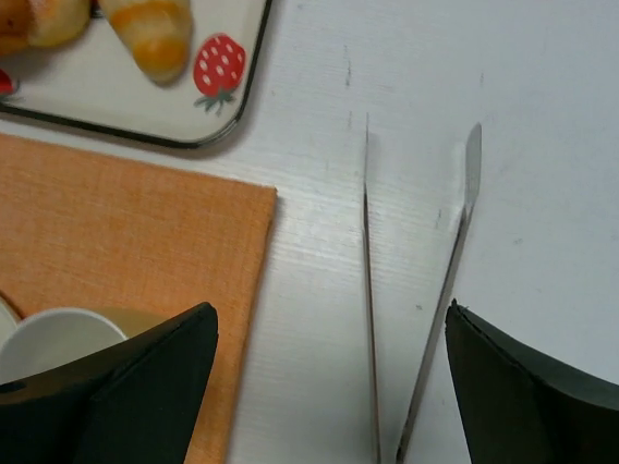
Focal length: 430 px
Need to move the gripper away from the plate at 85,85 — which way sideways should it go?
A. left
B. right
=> B. right
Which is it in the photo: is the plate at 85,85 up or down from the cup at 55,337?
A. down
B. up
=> B. up
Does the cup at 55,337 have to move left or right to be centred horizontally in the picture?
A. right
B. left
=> A. right
